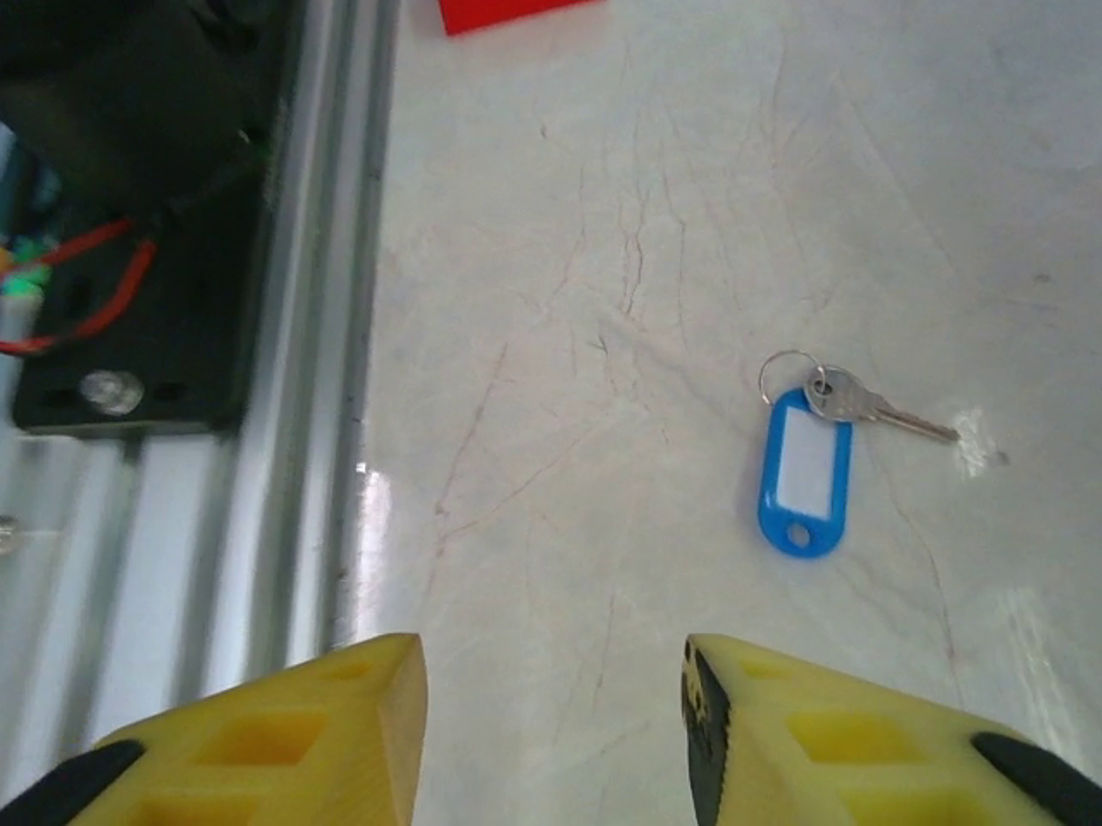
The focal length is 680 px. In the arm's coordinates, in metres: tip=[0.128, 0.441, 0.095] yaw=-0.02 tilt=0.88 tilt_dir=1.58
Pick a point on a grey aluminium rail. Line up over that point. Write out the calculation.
Grey aluminium rail: at (319, 345)
Where the gripper would land: (565, 689)
Offset right in the image ≈ -0.074 m
Offset up in the image ≈ 0.100 m
Image right, in the arm's axes = (cos(yaw), sin(yaw)) = (cos(-0.02), sin(-0.02)) = (1.000, -0.020)
Image up, in the arm's axes = (-sin(yaw), cos(yaw)) = (0.020, 1.000)
Move = offset right × image right + offset up × image up = -0.074 × (1.000, -0.020) + 0.100 × (0.020, 1.000) = (-0.072, 0.101) m
New position = tip + move = (0.128, 0.441) + (-0.072, 0.101) = (0.056, 0.542) m
Length of the move = √((-0.072)² + 0.101²) = 0.124 m
Lined up before moving (within 0.02 m)? 0.124 ≥ 0.02, so no
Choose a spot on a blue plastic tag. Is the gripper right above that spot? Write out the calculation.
Blue plastic tag: at (806, 474)
Where the gripper would land: (565, 689)
Offset right in the image ≈ 0.065 m
Offset up in the image ≈ 0.052 m
Image right, in the arm's axes = (cos(yaw), sin(yaw)) = (cos(-0.02), sin(-0.02)) = (1.000, -0.020)
Image up, in the arm's axes = (-sin(yaw), cos(yaw)) = (0.020, 1.000)
Move = offset right × image right + offset up × image up = 0.065 × (1.000, -0.020) + 0.052 × (0.020, 1.000) = (0.066, 0.051) m
New position = tip + move = (0.128, 0.441) + (0.066, 0.051) = (0.194, 0.492) m
Length of the move = √(0.066² + 0.051²) = 0.083 m
Lined up (within 0.02 m)? 0.083 ≥ 0.02, so no
